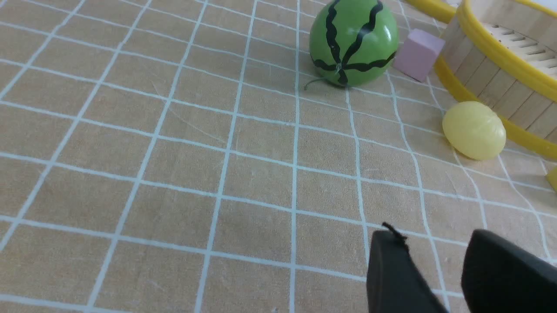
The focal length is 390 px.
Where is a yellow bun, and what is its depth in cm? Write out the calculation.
Position in the image: (474, 131)
Endpoints: (450, 108), (499, 153)
Apparent span = √((499 - 450)² + (153 - 108)²) = 67 px
True span ≈ 5.5 cm
Depth = focal length · true span / apparent span = 390 · 5.5 / 67 = 32.0 cm
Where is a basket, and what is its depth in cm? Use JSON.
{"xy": [500, 57], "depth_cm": 36.0}
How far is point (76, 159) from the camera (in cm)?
23.0
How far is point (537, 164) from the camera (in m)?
0.37
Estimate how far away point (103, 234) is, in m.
0.20
